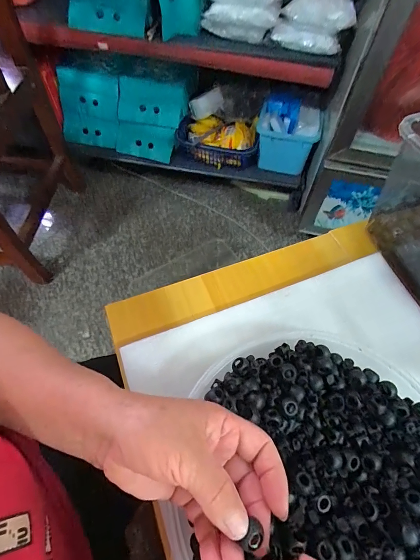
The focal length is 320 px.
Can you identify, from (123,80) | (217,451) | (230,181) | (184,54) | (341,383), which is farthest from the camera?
(230,181)

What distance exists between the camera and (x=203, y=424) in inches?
7.83

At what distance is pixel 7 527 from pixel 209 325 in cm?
21.7

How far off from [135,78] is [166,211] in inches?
17.77

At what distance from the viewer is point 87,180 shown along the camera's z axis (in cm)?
137.0

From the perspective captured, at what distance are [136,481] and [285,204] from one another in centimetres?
125.8

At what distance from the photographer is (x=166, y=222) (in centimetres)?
115.1

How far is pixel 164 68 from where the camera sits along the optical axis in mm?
1015

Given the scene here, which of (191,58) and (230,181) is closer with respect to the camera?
(191,58)

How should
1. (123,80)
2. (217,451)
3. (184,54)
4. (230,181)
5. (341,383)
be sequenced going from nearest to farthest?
1. (217,451)
2. (341,383)
3. (184,54)
4. (123,80)
5. (230,181)

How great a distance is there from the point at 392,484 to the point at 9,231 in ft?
3.53

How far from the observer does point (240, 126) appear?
3.702 ft

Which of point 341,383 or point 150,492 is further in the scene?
point 341,383

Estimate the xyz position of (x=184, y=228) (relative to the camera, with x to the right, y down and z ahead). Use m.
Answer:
(-0.094, -0.194, 1.176)

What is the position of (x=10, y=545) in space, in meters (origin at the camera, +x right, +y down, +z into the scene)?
(-0.109, 0.145, 0.173)

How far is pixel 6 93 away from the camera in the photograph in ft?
3.10

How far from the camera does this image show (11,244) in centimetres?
97.4

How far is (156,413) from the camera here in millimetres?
196

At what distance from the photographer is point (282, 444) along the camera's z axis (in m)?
0.26

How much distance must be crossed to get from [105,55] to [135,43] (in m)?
0.17

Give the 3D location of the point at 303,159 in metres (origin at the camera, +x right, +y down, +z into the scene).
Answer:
(0.332, -0.426, 1.117)

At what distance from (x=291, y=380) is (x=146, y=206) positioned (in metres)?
1.07

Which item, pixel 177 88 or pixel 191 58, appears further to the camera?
pixel 177 88
